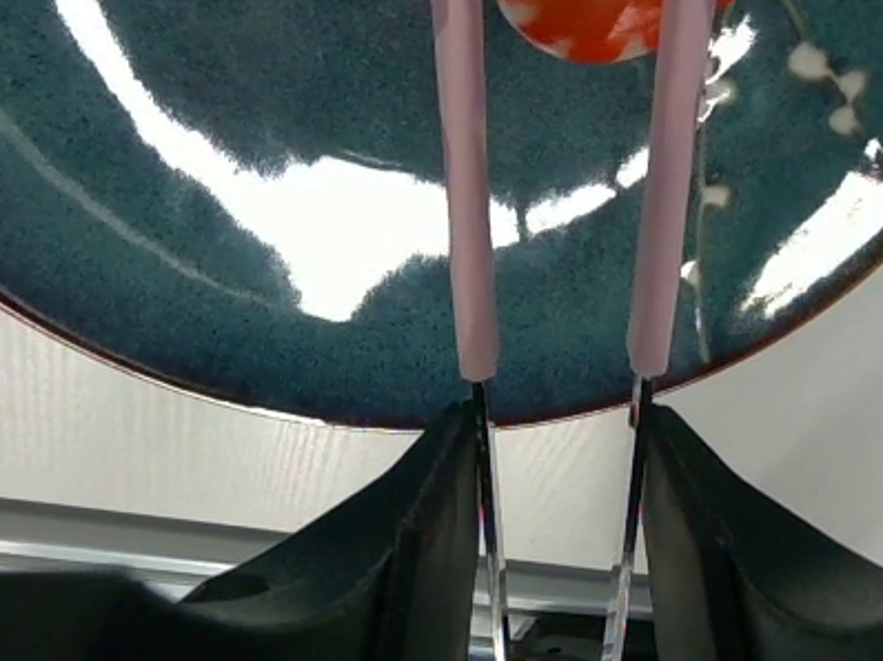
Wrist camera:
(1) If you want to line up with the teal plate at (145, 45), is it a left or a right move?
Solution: left
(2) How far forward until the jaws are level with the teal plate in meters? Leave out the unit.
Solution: 0.058
